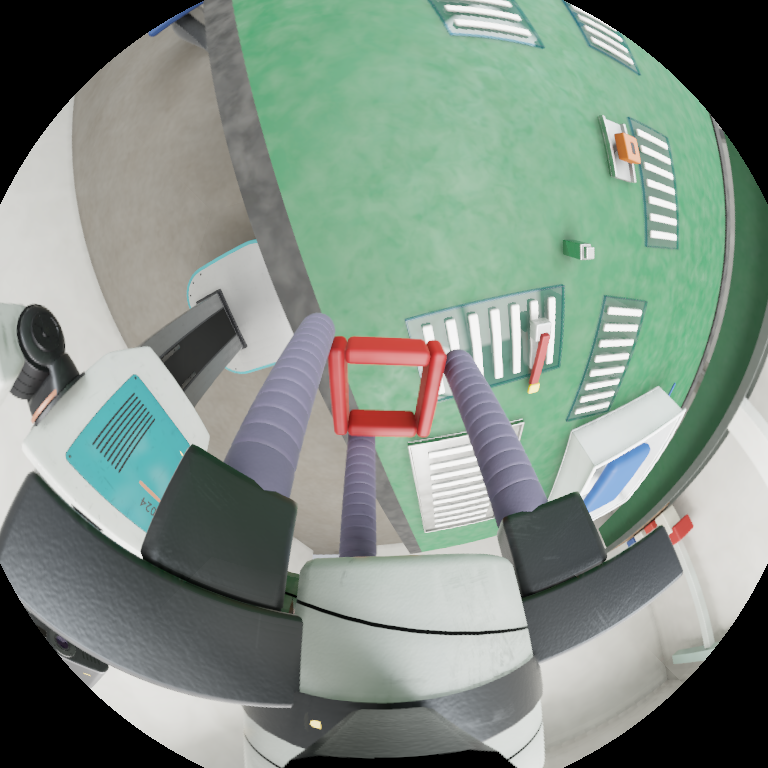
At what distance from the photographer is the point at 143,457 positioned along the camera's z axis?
10.18 inches

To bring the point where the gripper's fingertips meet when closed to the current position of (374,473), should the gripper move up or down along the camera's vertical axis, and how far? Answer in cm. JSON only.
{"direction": "down", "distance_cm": 5.3}

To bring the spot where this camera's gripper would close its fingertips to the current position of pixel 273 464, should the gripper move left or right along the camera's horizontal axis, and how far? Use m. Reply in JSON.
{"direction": "left", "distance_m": 0.020}

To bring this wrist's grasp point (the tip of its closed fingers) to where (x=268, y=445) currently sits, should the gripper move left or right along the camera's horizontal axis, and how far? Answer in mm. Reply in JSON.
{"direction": "left", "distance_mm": 22}

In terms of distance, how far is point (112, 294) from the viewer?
897 millimetres

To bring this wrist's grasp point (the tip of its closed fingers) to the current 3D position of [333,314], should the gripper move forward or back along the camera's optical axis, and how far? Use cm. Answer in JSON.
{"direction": "forward", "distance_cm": 24.9}

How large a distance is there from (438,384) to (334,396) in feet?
0.171

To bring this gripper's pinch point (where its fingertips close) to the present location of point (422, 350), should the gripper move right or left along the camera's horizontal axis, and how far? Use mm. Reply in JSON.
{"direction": "right", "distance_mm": 20}

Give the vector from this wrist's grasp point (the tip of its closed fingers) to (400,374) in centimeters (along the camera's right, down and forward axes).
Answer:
(3.2, -1.1, 31.8)

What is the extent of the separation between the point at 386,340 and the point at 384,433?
0.174 feet

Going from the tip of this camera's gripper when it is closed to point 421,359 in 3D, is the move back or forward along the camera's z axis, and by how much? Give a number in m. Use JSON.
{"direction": "back", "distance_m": 0.025}

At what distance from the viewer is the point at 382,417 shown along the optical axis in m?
0.148

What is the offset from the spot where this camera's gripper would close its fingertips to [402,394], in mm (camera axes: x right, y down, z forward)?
(38, 26, 344)

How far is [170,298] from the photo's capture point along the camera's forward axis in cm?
99.8

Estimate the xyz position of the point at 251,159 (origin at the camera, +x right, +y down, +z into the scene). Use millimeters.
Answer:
(-193, -327, 233)

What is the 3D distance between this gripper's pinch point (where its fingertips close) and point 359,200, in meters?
0.292

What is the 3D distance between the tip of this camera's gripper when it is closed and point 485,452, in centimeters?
7.9

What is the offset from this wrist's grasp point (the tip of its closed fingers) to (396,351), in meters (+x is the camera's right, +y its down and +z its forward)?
(0.008, -0.009, -0.026)

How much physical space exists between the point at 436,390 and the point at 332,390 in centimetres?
5.2

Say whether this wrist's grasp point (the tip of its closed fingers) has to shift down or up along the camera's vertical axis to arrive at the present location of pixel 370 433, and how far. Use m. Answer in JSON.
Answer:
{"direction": "down", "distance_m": 0.034}
